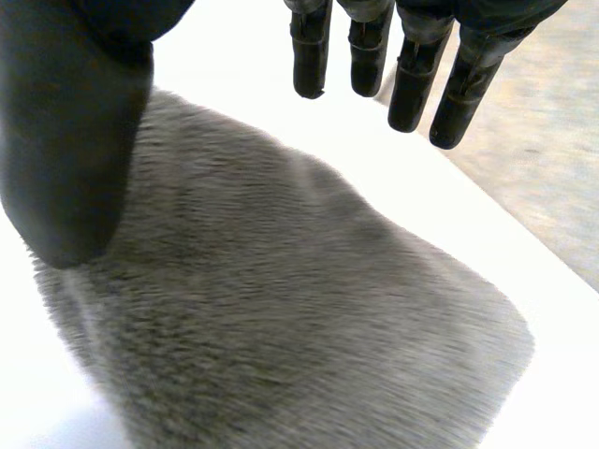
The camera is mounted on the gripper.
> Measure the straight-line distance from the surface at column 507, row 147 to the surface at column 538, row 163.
I get 5.8 cm.
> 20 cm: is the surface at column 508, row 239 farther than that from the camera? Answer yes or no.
Yes
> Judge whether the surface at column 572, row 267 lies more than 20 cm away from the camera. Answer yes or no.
Yes
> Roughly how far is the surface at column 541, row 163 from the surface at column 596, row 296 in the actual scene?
I get 21.5 cm.
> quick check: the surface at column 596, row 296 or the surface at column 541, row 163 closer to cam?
It's the surface at column 596, row 296.
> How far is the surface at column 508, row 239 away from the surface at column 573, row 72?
Estimated: 28.3 cm.
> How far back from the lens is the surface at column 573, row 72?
55.7 cm.
